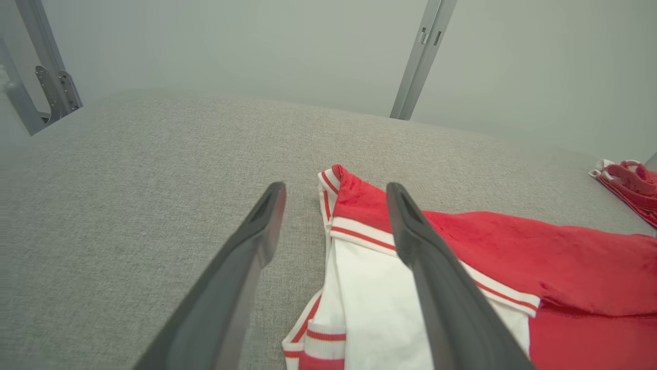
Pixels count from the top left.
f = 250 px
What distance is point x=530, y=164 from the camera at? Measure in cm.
39.7 cm

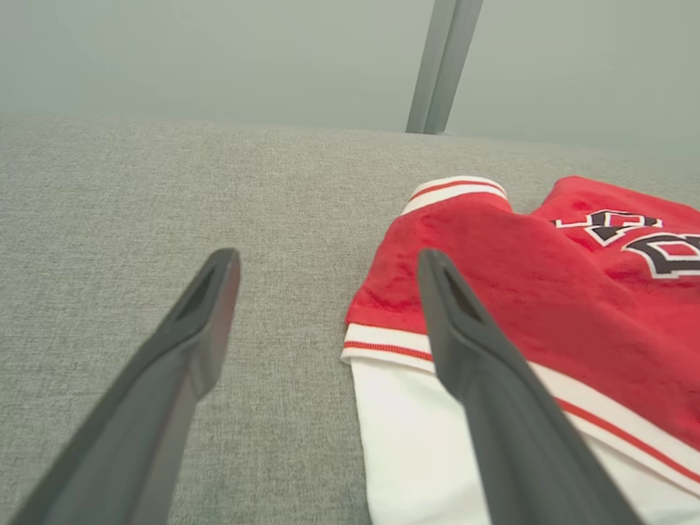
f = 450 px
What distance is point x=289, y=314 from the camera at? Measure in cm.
20.5 cm

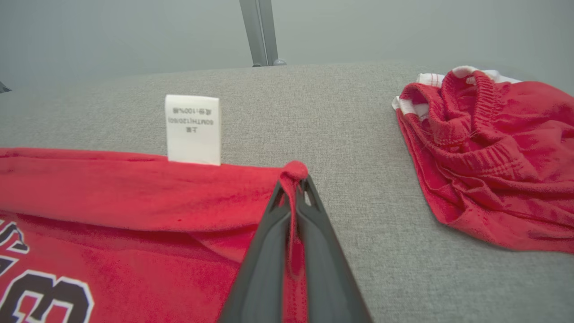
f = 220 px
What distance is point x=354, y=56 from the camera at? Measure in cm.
53.7 cm

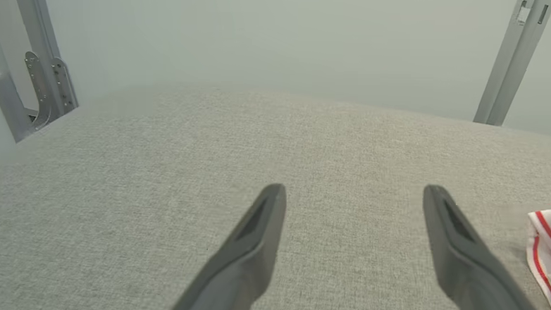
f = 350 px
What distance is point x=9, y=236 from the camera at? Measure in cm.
23.9 cm

